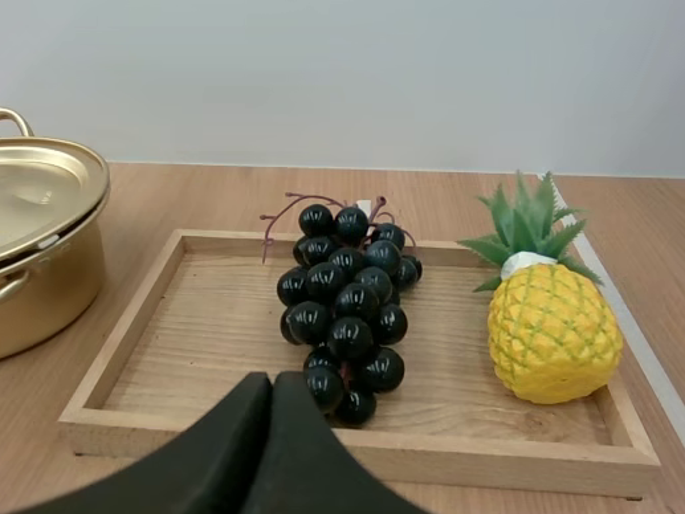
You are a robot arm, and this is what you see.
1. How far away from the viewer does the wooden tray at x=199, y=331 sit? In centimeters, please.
Approximately 29.5 cm
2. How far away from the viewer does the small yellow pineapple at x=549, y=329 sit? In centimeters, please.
Approximately 22.5 cm
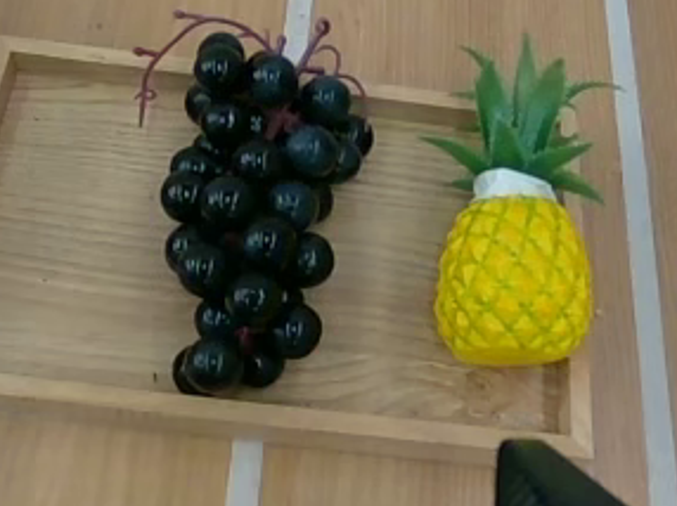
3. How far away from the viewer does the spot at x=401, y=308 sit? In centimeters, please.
Approximately 37.8 cm
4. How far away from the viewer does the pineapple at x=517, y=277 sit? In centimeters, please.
Approximately 32.6 cm
